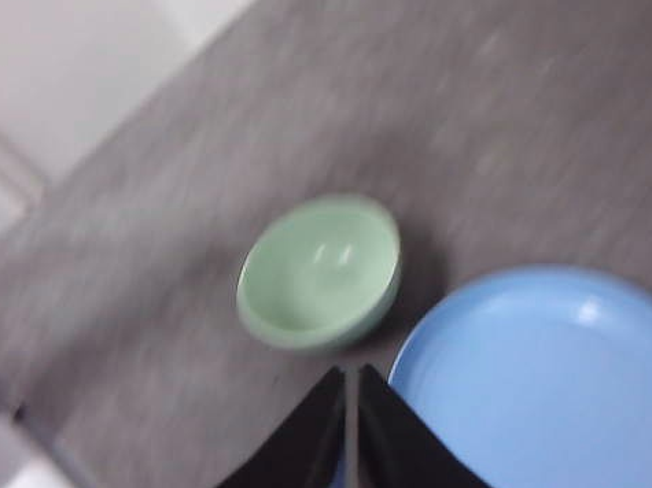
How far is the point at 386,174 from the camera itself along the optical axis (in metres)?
0.584

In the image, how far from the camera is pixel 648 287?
0.419m

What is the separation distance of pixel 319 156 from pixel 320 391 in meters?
0.540

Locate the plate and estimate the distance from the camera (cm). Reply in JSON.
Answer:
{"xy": [564, 410], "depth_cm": 39.1}

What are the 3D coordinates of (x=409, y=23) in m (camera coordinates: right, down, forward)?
(0.097, -0.256, 0.715)

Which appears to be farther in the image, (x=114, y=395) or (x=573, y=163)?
(x=114, y=395)

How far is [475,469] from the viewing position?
38.7 centimetres

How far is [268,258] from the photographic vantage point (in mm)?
540

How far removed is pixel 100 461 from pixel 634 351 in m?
0.415

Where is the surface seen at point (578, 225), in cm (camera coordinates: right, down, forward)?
(19.3, -1.4, 46.8)

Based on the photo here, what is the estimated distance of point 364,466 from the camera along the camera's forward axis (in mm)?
109

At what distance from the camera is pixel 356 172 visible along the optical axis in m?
0.603

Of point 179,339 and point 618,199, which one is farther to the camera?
point 179,339

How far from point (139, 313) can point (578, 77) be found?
1.531 ft

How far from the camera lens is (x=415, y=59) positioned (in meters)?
0.671

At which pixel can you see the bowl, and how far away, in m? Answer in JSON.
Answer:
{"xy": [317, 272], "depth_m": 0.539}

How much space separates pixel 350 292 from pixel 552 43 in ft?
1.061

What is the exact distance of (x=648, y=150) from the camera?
1.585ft
